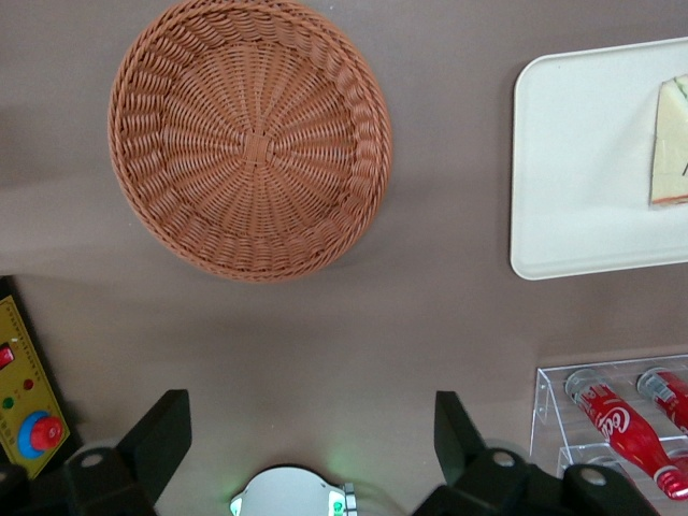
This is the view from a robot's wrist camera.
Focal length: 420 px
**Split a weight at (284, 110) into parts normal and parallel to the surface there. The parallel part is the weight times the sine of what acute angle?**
1 degree

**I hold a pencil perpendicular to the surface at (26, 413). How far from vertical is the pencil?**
89 degrees

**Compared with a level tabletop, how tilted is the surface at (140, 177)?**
57 degrees

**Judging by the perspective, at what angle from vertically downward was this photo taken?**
21 degrees

